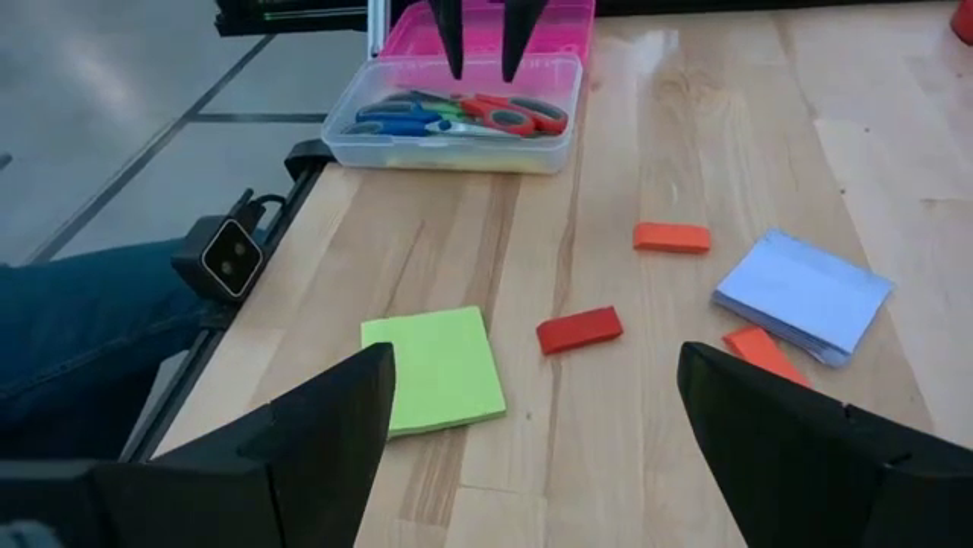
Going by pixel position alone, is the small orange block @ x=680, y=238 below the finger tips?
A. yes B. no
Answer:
B. no
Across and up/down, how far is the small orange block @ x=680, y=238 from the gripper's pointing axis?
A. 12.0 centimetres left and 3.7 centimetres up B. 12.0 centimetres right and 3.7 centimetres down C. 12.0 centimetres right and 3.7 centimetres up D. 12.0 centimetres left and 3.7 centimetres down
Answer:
B. 12.0 centimetres right and 3.7 centimetres down
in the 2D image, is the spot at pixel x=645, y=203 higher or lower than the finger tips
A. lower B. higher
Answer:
B. higher
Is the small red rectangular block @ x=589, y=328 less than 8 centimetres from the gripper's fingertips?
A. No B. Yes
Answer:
A. No
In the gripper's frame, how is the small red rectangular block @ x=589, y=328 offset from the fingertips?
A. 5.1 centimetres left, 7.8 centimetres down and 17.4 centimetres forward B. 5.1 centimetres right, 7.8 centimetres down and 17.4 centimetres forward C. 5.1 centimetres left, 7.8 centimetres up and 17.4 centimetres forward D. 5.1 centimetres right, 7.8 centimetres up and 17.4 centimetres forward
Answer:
B. 5.1 centimetres right, 7.8 centimetres down and 17.4 centimetres forward
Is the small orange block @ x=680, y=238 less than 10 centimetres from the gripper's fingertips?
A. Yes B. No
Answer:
B. No
